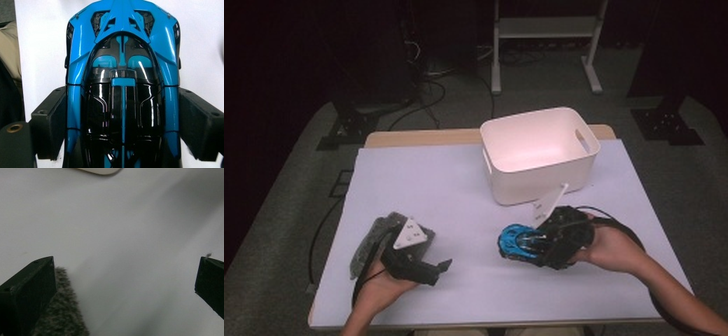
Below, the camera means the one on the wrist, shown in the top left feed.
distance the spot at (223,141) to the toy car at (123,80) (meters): 0.050
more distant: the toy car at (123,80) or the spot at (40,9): spot at (40,9)
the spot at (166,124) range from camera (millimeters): 78
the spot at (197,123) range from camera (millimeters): 70
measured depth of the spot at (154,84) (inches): 3.2
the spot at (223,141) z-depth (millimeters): 66
